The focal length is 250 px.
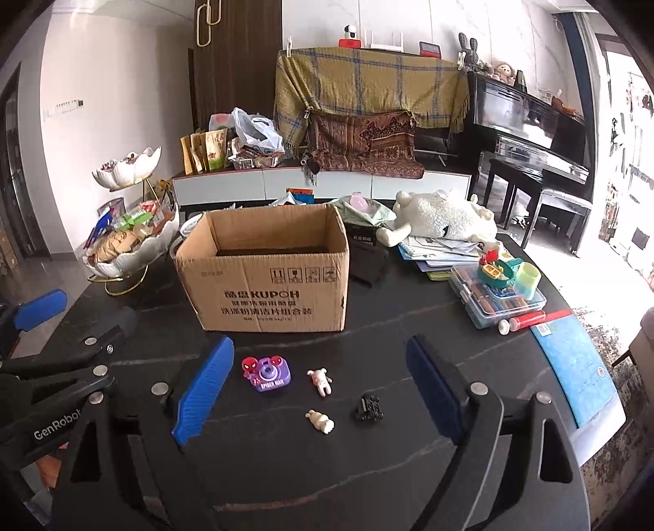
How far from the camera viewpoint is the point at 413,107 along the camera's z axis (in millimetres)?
1292

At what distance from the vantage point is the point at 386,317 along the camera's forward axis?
0.409 meters

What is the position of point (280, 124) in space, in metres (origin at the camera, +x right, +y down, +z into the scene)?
(-0.251, -0.894, 1.400)

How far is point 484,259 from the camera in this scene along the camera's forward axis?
405 millimetres

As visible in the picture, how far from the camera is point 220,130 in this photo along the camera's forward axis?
138.8 cm

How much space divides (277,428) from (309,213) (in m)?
0.330

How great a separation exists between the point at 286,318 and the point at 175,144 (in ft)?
11.838

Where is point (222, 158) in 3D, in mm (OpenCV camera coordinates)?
(-647, -710, 1460)

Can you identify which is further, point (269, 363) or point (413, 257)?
point (413, 257)

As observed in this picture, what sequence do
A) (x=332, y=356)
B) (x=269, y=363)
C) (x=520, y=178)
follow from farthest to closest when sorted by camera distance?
(x=520, y=178)
(x=332, y=356)
(x=269, y=363)

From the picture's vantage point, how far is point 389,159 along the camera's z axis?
1.485 metres

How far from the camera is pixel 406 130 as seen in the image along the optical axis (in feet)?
4.566

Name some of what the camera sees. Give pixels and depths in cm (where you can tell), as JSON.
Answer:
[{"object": "blue book", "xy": [576, 360]}, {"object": "plush sheep", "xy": [446, 217], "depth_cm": 50.9}, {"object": "small black toy", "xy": [369, 407], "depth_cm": 25.5}, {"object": "open cardboard box", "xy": [266, 274], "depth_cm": 31.0}, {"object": "dark table", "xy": [327, 470], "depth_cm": 21.5}, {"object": "red tube", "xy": [523, 321], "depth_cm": 34.2}]

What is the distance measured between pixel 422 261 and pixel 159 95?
3537 mm

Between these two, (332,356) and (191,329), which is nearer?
(332,356)

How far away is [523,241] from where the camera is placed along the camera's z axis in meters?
1.328

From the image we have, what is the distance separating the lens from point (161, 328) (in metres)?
0.386

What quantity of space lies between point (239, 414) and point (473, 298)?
0.416 metres
